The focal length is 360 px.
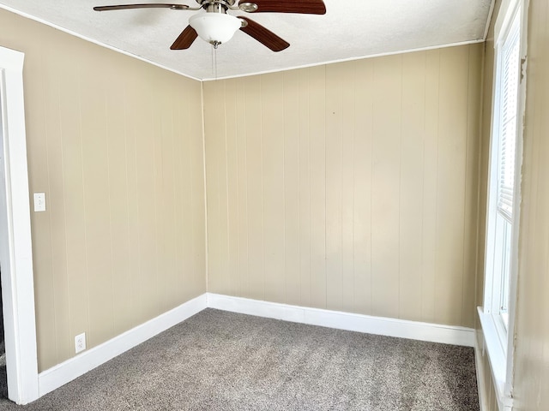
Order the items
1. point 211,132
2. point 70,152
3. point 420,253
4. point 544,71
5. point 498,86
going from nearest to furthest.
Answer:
point 544,71, point 498,86, point 70,152, point 420,253, point 211,132

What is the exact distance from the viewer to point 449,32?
2.48 metres

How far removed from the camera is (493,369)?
153 cm

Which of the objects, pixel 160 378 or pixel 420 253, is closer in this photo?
pixel 160 378

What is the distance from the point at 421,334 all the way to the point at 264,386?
1415 mm

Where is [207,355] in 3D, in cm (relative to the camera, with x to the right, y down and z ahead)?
(-51, 114, 273)

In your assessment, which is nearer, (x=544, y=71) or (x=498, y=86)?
(x=544, y=71)

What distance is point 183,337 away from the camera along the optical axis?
304cm

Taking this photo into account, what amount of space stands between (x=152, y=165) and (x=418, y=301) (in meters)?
2.50

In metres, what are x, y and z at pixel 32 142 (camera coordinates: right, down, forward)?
(-1.46, -0.38, 2.17)

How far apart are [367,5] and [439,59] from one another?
1.01m

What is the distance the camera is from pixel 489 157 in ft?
7.16

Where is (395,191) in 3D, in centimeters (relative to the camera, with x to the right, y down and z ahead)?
(100, -12, 295)

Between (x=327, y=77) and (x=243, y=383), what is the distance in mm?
2493

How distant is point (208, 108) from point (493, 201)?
8.73 ft

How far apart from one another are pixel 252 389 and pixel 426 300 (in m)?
1.57

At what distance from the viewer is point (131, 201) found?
2.88 metres

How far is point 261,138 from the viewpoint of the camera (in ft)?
11.2

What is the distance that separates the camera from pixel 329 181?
3.17 meters

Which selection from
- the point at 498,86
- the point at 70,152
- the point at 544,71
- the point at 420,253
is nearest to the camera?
the point at 544,71

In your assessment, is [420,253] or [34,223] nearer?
[34,223]

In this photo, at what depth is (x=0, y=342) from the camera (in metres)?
2.84

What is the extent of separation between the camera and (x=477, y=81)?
267 centimetres
